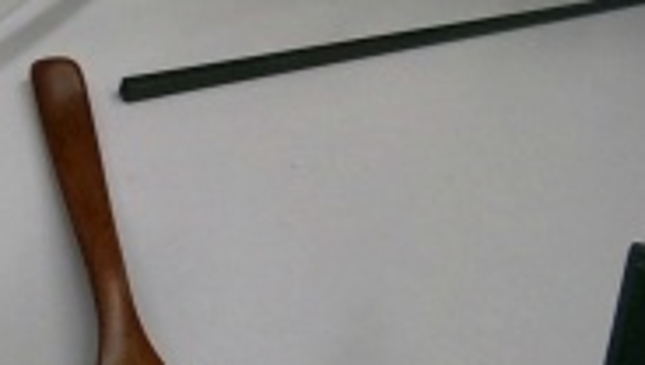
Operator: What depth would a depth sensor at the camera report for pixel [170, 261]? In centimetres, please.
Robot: 18.9 cm
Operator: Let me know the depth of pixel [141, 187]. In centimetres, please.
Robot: 20.5 cm
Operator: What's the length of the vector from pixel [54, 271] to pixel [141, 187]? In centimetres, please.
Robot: 3.8 cm
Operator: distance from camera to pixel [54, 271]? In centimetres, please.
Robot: 17.8 cm
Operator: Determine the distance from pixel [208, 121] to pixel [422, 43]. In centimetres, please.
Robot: 9.3 cm
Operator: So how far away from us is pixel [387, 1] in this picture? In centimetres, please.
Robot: 30.6 cm
